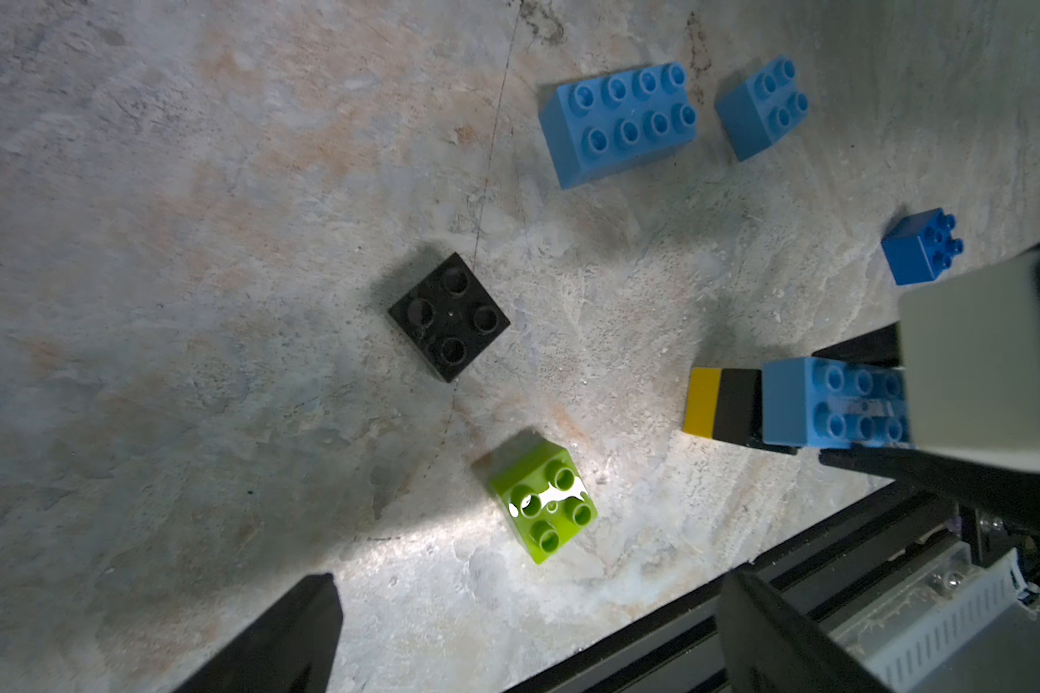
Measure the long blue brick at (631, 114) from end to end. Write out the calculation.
Real size ~ 6.6 cm
Edges: (546, 142), (687, 97)
Size in the image = sqrt((687 - 546)**2 + (142 - 97)**2) = 148 px
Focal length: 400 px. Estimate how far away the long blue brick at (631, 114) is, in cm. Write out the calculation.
Distance = focal length * real size / size in the image = 400 * 6.6 / 148 = 17.8 cm
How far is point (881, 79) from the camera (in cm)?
25.8
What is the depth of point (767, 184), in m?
0.223
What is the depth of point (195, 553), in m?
0.133
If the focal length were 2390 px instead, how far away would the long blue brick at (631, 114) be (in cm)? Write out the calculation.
Distance = focal length * real size / size in the image = 2390 * 6.6 / 148 = 106.6 cm
